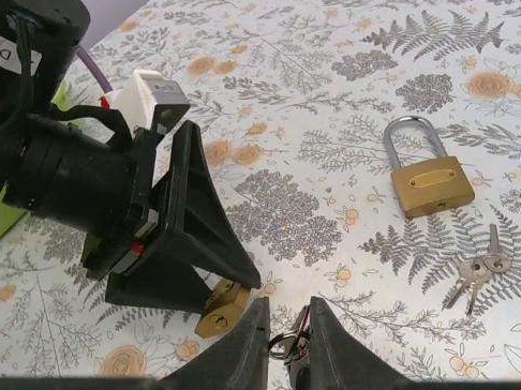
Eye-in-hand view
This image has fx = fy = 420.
If the goal is to get the brass padlock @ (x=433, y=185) farther from the photo's vertical midline, should I tap its right or left side?
Left

With y measured upward from the image's bottom edge, is the y of the brass padlock less than the y of the key @ (x=473, y=271)?
No

